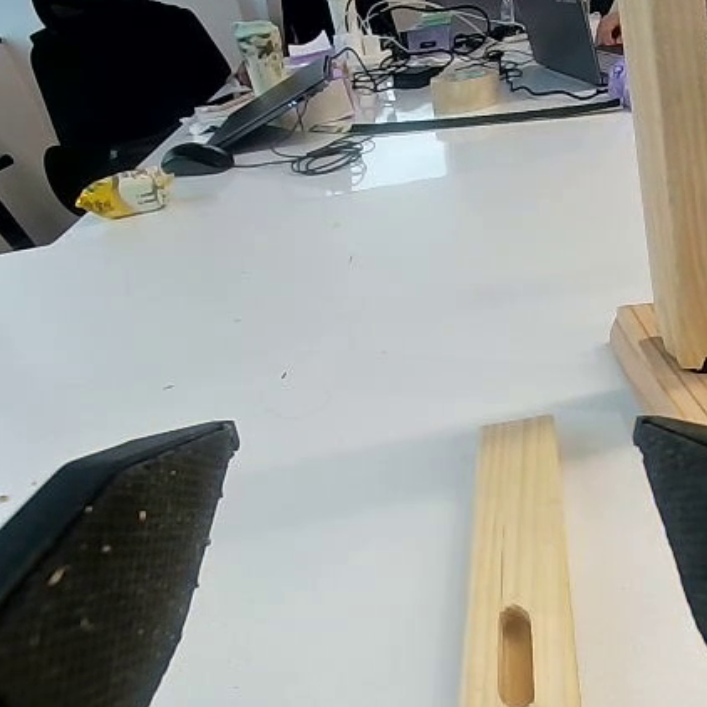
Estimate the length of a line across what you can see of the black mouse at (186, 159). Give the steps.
Actual size ≈ 9.9 cm
Edges: (162, 161), (231, 156)
Size in the image = √((231 − 162)² + (161 − 156)²) = 69 px
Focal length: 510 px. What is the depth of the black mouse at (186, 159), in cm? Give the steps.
Distance = focal length × actual size / size in the image = 510 × 9.9 / 69 = 73.2 cm
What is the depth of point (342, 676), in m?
0.17
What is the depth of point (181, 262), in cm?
47.5
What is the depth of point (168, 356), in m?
0.35
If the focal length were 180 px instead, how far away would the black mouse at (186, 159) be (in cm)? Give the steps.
Distance = focal length × actual size / size in the image = 180 × 9.9 / 69 = 25.8 cm
